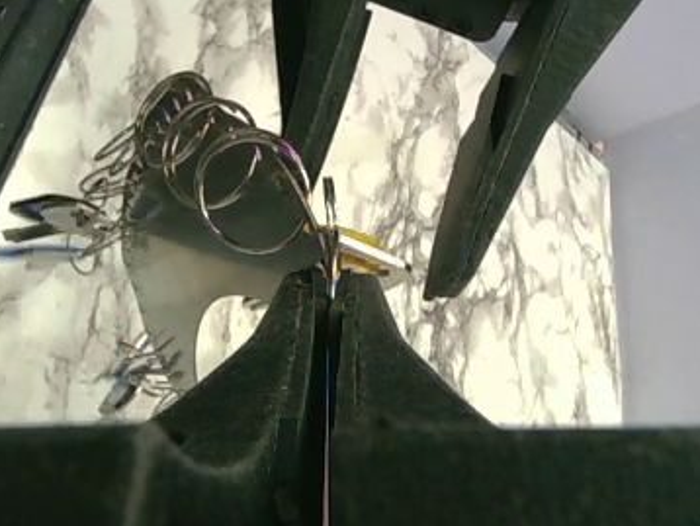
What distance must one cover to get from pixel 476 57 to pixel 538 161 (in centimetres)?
14.6

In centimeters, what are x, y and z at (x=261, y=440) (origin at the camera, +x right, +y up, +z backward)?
(-0.8, -1.6, -7.2)

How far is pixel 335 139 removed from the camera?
662 mm

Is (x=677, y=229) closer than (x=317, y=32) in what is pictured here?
No

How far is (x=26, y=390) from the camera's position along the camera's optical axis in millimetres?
433

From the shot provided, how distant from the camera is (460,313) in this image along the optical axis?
72.4 cm

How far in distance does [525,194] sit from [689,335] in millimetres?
250

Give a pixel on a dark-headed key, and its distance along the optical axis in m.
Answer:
[43, 229], 0.460 m

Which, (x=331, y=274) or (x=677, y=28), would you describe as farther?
(x=677, y=28)

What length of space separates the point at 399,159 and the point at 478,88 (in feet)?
0.634

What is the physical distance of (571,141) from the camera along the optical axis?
0.986 meters

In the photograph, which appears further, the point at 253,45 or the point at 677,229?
the point at 677,229

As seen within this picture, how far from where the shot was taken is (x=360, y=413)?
0.266 feet

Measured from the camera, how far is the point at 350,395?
8.7 centimetres

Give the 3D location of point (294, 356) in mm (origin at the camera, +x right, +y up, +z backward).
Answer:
(-7, -12, -99)

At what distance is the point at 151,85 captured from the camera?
53.9 cm

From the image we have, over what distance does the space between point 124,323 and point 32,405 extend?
0.074m

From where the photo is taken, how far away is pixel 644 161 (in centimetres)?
102.3
